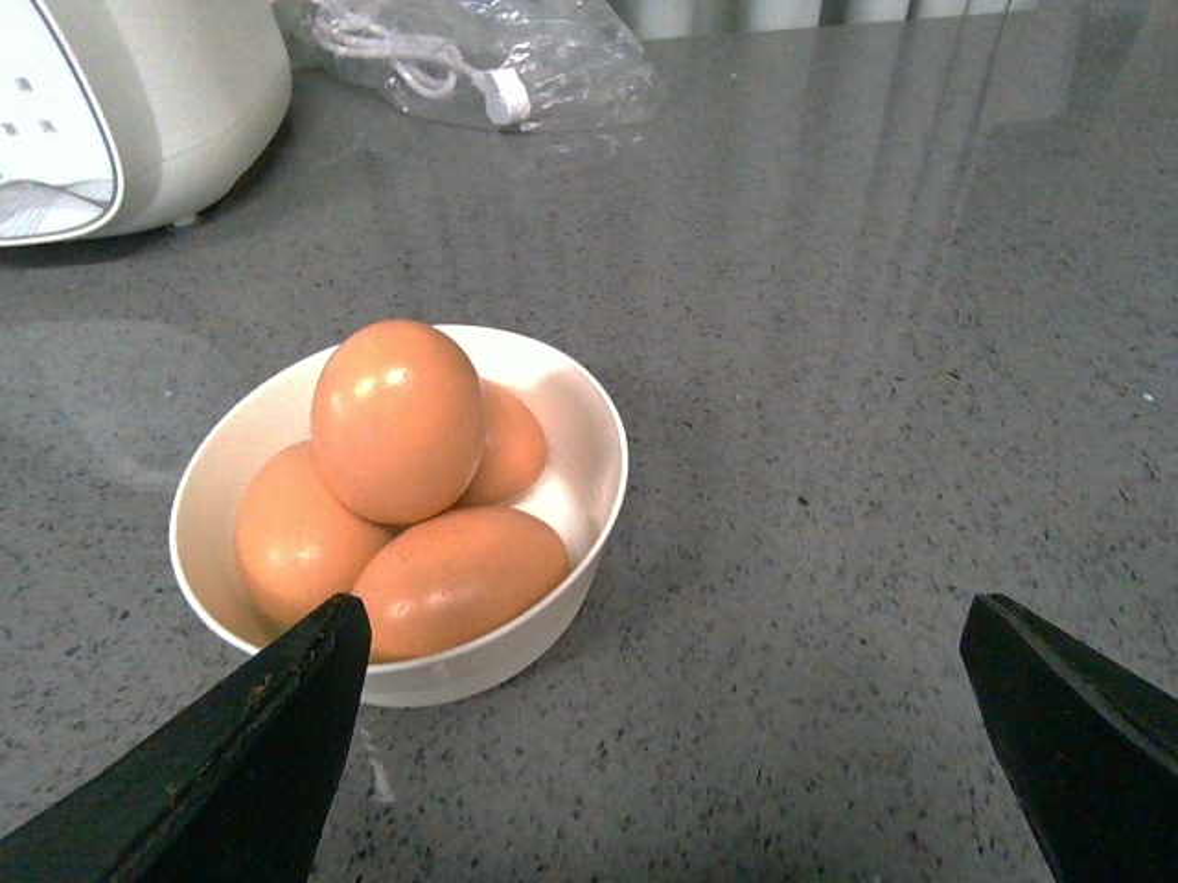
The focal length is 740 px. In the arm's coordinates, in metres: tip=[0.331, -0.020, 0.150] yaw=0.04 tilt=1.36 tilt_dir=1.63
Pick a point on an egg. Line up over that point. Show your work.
Egg: pixel (398, 412)
Spot straight below the gripper: (657, 859)
Gap right in the image ≈ -0.051 m
Gap up in the image ≈ 0.066 m
Image right, in the arm's axes = (cos(yaw), sin(yaw)) = (cos(0.04), sin(0.04)) = (0.999, 0.040)
Image up, in the arm's axes = (-sin(yaw), cos(yaw)) = (-0.040, 0.999)
Move = gap right × image right + gap up × image up = -0.051 × (0.999, 0.040) + 0.066 × (-0.040, 0.999) = (-0.054, 0.064) m
New position = tip + move = (0.331, -0.020) + (-0.054, 0.064) = (0.277, 0.044) m
Length of the move = √((-0.054)² + 0.064²) = 0.084 m
Lined up before moving (within 0.02 m)? 0.084 ≥ 0.02, so no
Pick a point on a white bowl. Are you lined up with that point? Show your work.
White bowl: pixel (578, 492)
Spot straight below the gripper: (657, 859)
Gap right in the image ≈ -0.017 m
Gap up in the image ≈ 0.095 m
Image right, in the arm's axes = (cos(yaw), sin(yaw)) = (cos(0.04), sin(0.04)) = (0.999, 0.040)
Image up, in the arm's axes = (-sin(yaw), cos(yaw)) = (-0.040, 0.999)
Move = gap right × image right + gap up × image up = -0.017 × (0.999, 0.040) + 0.095 × (-0.040, 0.999) = (-0.021, 0.094) m
New position = tip + move = (0.331, -0.020) + (-0.021, 0.094) = (0.310, 0.074) m
Length of the move = √((-0.021)² + 0.094²) = 0.096 m
Lined up (within 0.02 m)? 0.096 ≥ 0.02, so no
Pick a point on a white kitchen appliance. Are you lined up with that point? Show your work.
White kitchen appliance: pixel (140, 105)
Spot straight below the gripper: (657, 859)
Gap right in the image ≈ -0.200 m
Gap up in the image ≈ 0.266 m
Image right, in the arm's axes = (cos(yaw), sin(yaw)) = (cos(0.04), sin(0.04)) = (0.999, 0.040)
Image up, in the arm's axes = (-sin(yaw), cos(yaw)) = (-0.040, 0.999)
Move = gap right × image right + gap up × image up = -0.200 × (0.999, 0.040) + 0.266 × (-0.040, 0.999) = (-0.210, 0.258) m
New position = tip + move = (0.331, -0.020) + (-0.210, 0.258) = (0.121, 0.238) m
Length of the move = √((-0.210)² + 0.258²) = 0.333 m
Lined up (within 0.02 m)? 0.333 ≥ 0.02, so no
